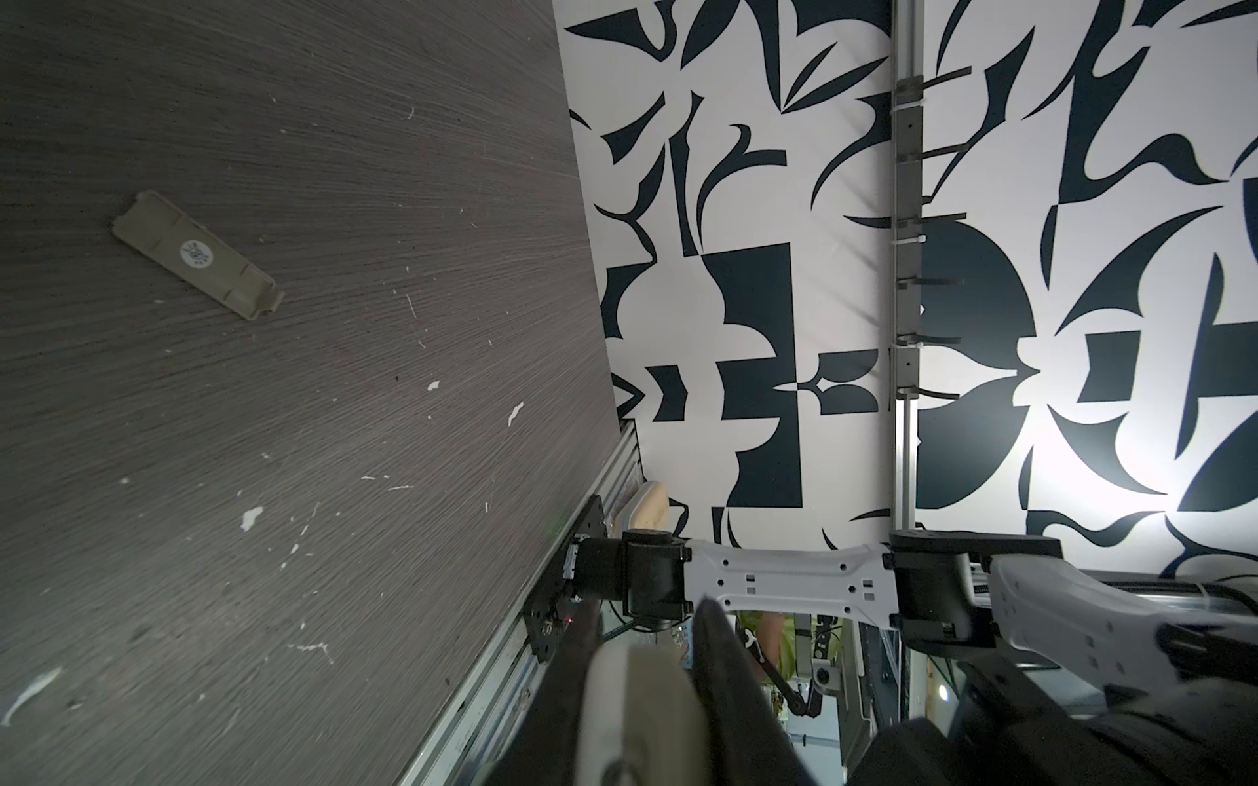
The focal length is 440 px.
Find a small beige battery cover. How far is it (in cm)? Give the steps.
Pixel: (154, 227)
Edge pixels: (185, 280), (215, 235)
Apparent size = √((215 − 185)² + (280 − 235)²) = 54 px
Actual size ≈ 2.3 cm
Distance = focal length × actual size / apparent size = 440 × 2.3 / 54 = 18.7 cm
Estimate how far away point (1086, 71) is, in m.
0.529
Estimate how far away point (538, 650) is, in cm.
43.8
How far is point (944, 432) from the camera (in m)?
0.680
